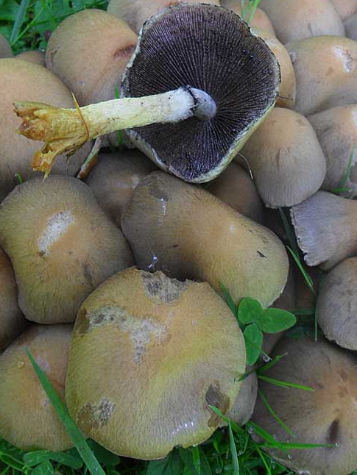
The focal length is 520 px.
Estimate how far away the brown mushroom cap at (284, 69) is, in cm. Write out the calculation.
Opposite edges: (267, 33), (291, 108)
Real span: about 5.1 cm
Apparent span = sqrt((291 - 267)^2 + (108 - 33)^2) = 79 px
Distance = focal length * real span / apparent span = 520 * 5.1 / 79 = 33.6 cm
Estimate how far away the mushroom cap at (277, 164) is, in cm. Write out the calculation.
Opposite edges: (269, 113), (310, 196)
Real span: about 5.2 cm
Apparent span = sqrt((310 - 269)^2 + (196 - 113)^2) = 93 px
Distance = focal length * real span / apparent span = 520 * 5.2 / 93 = 29.1 cm
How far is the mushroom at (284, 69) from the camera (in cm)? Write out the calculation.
Opposite edges: (267, 33), (291, 108)
Real span: about 5.1 cm
Apparent span = sqrt((291 - 267)^2 + (108 - 33)^2) = 79 px
Distance = focal length * real span / apparent span = 520 * 5.1 / 79 = 33.6 cm
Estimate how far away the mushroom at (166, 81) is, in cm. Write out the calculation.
Opposite edges: (36, 171), (254, 33)
Real span: about 12.8 cm
Apparent span = sqrt((254 - 36)^2 + (171 - 33)^2) = 258 px
Distance = focal length * real span / apparent span = 520 * 12.8 / 258 = 25.8 cm
